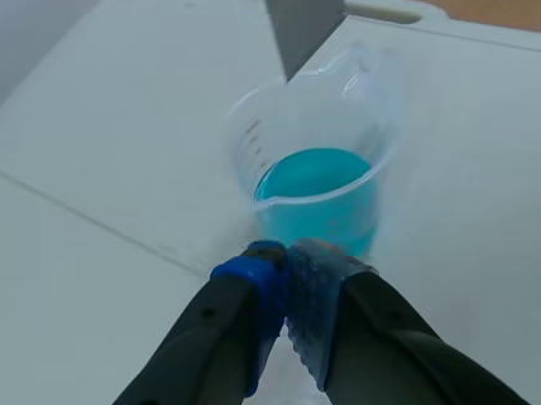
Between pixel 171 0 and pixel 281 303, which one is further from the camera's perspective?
pixel 171 0

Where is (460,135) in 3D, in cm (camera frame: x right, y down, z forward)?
(12.7, -4.4, 34.4)

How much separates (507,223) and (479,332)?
0.07m

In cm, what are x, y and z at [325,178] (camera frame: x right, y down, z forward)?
(3.6, -1.5, 33.1)

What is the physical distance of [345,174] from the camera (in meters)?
0.32

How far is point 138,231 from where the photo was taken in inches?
14.18

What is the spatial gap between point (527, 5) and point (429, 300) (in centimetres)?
57.0

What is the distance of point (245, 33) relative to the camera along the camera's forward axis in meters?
0.45

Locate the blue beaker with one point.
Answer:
(316,189)

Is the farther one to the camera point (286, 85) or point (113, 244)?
point (113, 244)

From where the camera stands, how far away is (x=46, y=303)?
0.34 metres

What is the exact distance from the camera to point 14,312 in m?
0.34

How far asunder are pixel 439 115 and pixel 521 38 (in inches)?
3.52

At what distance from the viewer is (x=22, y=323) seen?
0.34m

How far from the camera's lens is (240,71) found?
42.8 centimetres

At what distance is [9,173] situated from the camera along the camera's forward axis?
0.42 meters

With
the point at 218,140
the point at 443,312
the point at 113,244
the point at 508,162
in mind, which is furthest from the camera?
the point at 218,140

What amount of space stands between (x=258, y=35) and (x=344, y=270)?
37.6cm
